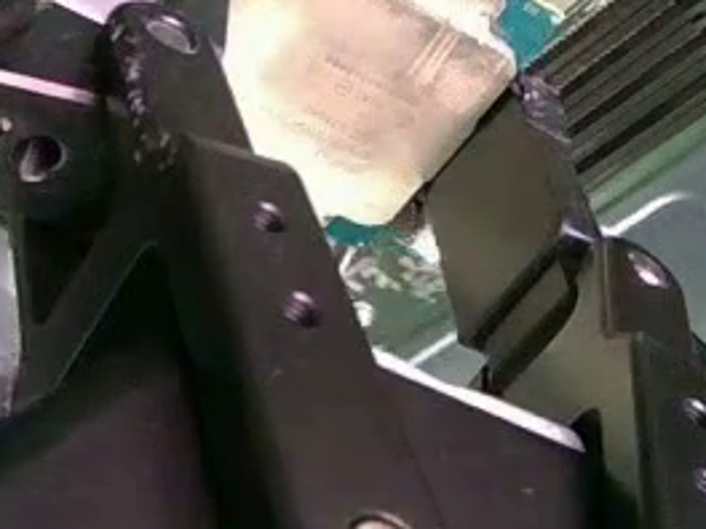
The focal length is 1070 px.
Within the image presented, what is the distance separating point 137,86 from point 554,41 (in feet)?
0.519

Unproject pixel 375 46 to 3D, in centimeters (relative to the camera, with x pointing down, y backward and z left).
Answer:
(-2.9, -14.1, -0.3)

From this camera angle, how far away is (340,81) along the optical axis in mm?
145

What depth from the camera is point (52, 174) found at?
0.337ft

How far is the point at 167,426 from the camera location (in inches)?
2.90

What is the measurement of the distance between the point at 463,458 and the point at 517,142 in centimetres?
6.5

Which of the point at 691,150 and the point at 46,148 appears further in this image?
the point at 691,150

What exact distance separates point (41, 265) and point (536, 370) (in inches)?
2.09

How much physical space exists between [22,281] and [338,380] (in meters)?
0.044

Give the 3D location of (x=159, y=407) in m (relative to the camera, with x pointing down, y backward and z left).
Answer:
(0.010, -0.075, 0.013)

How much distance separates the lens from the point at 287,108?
0.148 meters

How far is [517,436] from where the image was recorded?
94mm

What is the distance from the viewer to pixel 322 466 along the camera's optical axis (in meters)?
0.068

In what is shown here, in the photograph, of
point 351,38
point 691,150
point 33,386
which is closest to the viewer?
point 33,386

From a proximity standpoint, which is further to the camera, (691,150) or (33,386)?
(691,150)

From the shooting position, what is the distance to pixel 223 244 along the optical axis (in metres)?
0.080

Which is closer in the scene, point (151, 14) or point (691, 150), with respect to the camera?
point (151, 14)

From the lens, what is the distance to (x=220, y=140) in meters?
0.097

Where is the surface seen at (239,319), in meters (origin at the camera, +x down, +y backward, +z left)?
(0.004, -0.075, 0.008)

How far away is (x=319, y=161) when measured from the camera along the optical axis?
0.155 metres

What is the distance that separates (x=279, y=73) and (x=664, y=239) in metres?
0.141

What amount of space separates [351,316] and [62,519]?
27mm

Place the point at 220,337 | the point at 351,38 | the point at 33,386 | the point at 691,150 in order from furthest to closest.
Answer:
the point at 691,150 > the point at 351,38 > the point at 33,386 > the point at 220,337
